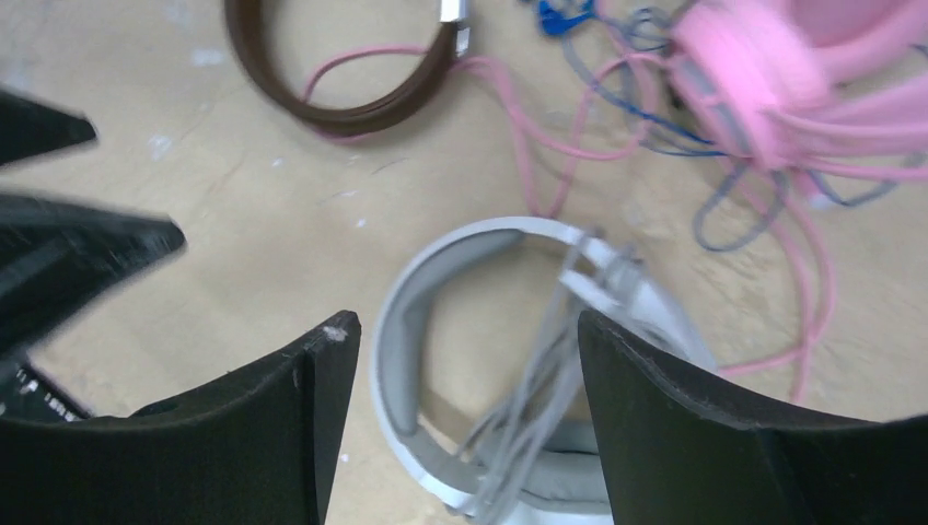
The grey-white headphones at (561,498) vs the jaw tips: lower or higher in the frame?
Lower.
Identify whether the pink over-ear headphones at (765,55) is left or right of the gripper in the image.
Right.
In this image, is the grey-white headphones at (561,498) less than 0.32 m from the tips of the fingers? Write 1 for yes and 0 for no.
1
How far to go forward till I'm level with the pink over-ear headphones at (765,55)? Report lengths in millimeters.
129 mm.
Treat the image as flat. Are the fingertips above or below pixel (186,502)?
Above.
